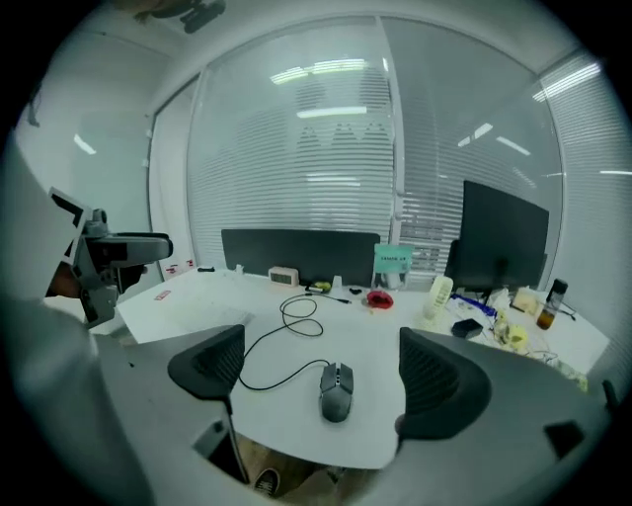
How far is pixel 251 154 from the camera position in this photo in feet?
2.244

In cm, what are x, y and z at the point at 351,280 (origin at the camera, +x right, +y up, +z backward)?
(15.0, -12.3, -64.1)

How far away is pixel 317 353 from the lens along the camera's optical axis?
337mm

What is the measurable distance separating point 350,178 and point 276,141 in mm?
423

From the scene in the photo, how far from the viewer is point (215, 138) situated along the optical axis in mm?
713

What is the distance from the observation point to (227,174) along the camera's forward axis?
0.745 metres

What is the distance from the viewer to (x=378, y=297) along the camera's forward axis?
53.5 centimetres

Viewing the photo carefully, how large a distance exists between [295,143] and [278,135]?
112 mm

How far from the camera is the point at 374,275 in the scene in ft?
1.962

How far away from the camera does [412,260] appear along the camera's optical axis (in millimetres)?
591

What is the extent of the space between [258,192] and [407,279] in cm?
83.1

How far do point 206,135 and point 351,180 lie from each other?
1.031m

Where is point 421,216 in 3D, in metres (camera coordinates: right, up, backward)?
(0.443, 0.150, -0.550)

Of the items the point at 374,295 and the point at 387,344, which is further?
the point at 374,295

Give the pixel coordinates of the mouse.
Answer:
(335, 391)

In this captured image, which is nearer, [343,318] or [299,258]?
[343,318]

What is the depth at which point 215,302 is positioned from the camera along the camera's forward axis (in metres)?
0.525
